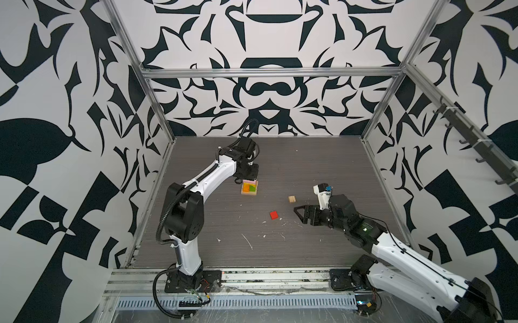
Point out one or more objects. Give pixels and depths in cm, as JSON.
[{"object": "aluminium front rail", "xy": [252, 289], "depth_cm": 74.5}]
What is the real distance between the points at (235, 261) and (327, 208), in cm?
41.7
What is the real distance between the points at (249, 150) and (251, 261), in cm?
44.0
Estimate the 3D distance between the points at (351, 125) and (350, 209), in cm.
77.4
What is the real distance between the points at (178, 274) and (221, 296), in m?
0.185
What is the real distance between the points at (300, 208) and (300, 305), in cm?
33.3
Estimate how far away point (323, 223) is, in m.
0.686
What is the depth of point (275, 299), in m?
0.720
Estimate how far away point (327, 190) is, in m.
0.723
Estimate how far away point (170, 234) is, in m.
0.531
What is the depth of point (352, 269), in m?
0.684
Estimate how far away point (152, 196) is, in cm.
104.5
